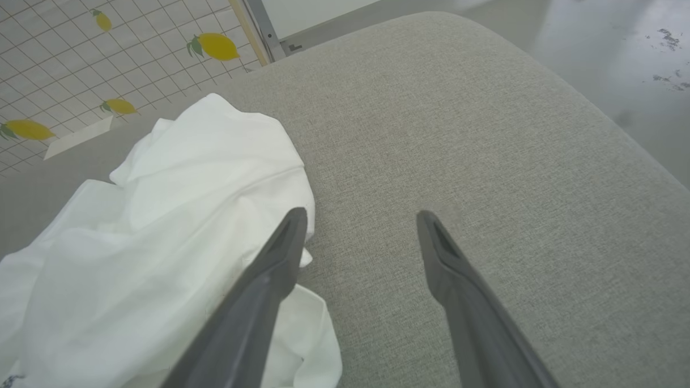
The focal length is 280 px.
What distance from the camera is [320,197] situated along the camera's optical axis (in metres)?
0.22

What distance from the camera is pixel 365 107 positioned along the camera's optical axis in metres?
0.27

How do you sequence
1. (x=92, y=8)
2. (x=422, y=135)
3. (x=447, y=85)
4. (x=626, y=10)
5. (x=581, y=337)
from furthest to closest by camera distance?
(x=626, y=10)
(x=92, y=8)
(x=447, y=85)
(x=422, y=135)
(x=581, y=337)

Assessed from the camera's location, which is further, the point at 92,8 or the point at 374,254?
the point at 92,8

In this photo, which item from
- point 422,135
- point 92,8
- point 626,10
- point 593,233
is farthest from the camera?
point 626,10

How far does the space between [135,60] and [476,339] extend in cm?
91.7

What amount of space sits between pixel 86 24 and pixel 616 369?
983 millimetres

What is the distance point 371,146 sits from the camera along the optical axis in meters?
0.24

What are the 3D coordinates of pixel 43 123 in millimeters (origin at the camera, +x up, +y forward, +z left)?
(191, 739, 821)

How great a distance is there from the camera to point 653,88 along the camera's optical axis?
0.60 metres

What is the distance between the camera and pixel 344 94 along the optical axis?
28.8 cm

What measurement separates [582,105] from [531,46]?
27.06 inches

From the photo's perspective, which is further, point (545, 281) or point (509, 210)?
point (509, 210)

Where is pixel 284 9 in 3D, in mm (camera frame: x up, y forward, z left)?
(573, 857, 187)

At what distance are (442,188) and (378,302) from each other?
0.10m

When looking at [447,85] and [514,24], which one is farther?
[514,24]

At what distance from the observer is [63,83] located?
680mm

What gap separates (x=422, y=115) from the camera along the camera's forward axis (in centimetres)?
25.4

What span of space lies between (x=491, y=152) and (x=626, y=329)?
0.14 m

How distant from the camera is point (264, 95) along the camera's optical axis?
1.036ft

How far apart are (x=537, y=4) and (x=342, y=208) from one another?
1111 mm

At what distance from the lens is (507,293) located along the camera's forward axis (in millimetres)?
170

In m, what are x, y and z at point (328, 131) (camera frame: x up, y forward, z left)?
(0.058, 0.261, 0.015)
